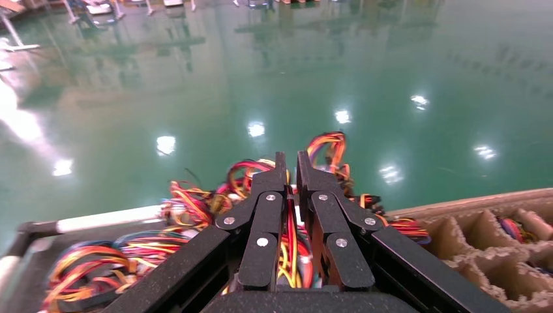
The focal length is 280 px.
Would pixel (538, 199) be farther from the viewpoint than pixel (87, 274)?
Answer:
yes
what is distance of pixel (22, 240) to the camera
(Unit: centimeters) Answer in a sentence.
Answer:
I'd say 56.8 cm.
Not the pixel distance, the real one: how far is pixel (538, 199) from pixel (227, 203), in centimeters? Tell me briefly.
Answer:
Just about 61.8 cm.
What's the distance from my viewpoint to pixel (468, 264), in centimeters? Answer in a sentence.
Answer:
It's 46.6 cm away.
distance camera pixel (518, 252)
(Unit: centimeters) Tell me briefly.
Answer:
Close to 47.8 cm.
